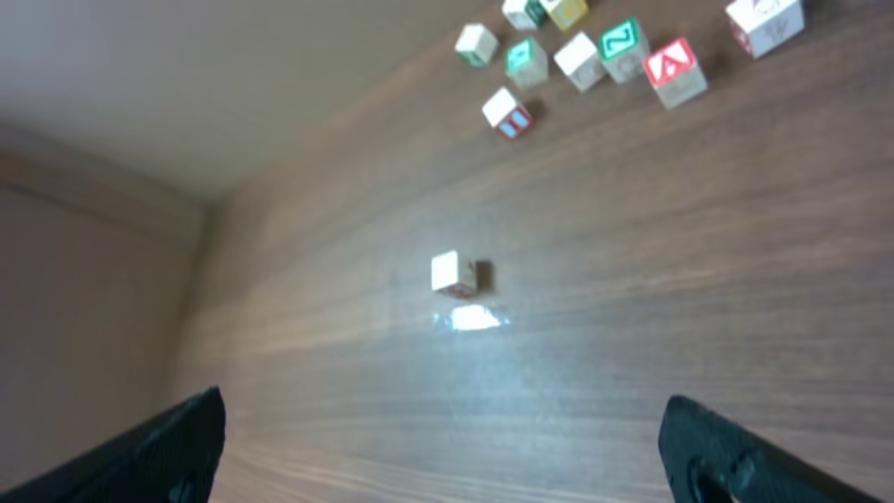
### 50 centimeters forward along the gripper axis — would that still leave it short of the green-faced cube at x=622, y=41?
no

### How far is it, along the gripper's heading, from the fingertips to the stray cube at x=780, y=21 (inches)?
9.9 inches

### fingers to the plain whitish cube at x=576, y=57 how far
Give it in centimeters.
36.8 centimeters

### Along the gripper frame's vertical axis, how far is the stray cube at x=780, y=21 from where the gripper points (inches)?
up by 3.4 inches

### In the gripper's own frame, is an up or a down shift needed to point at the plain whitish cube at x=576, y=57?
up

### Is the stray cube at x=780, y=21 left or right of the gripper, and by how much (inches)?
right by 8.4 inches

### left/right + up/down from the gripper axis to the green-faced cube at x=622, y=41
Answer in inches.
right by 5.5 inches, then up by 2.9 inches

